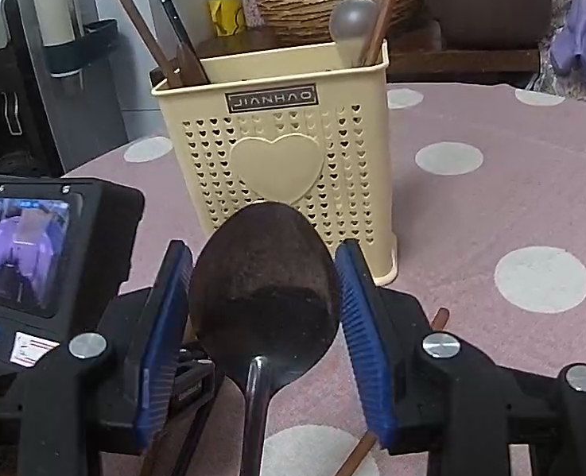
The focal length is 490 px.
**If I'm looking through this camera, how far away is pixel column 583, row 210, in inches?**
Maybe 14.0 in.

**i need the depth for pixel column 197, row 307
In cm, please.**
11.2 cm, roughly.

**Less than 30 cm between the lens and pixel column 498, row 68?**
no

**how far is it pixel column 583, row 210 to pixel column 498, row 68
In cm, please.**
The distance is about 49.0 cm.

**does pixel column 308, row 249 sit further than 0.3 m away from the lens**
no

